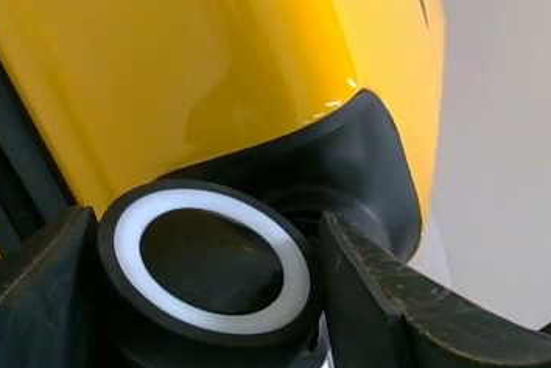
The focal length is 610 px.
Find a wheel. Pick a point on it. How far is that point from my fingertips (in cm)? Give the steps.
Where the fingertips would meet: at (212, 223), depth ≈ 14.9 cm
Wheel: at (209, 303), depth ≈ 12.3 cm
Forward = object depth - fingertip depth = 12.3 - 14.9 = -2.6 cm
Right of the fingertips ≈ 0.0 cm
Down from the fingertips ≈ 1.3 cm
Distance = √(forward² + right² + down²) = √((-2.6)² + 0.0² + 1.3²) = 2.9 cm
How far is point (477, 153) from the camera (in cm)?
71.5
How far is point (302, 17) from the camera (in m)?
0.16
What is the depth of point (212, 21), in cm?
16.4
